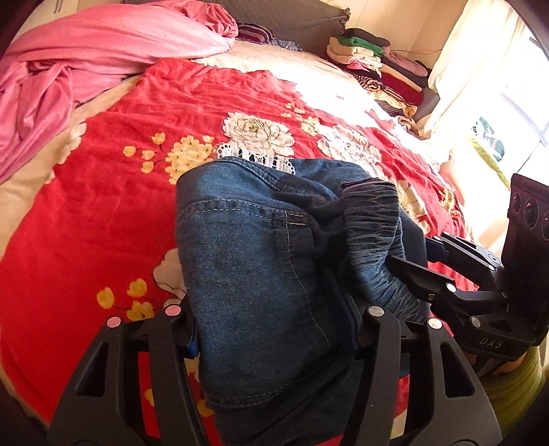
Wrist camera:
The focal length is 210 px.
Q: Tell me how far into the scene pixel 280,375 sits, measured from the camera. Answer in a sentence.
A: The range from the camera to pixel 280,375 is 71 millimetres.
Q: Estimate, in the real 3D scene, the distance from pixel 280,375 to the folded pants at 254,274. Answer in a sentence.
A: The vector from pixel 280,375 to the folded pants at 254,274 has a length of 47 millimetres.
Q: What's the camera depth reading for the folded pants at 254,274? Answer in a sentence.
A: Seen from the camera, the folded pants at 254,274 lies at a depth of 90 millimetres.
Q: Pixel 335,228 is how far from pixel 279,212? Answer in a sentence.
A: The straight-line distance between pixel 279,212 and pixel 335,228 is 31 millimetres.
Q: Order pixel 333,347 and pixel 335,228 by distance to the camera: which is closest? Answer in a sentence.
A: Between pixel 333,347 and pixel 335,228, the one more in the foreground is pixel 333,347.
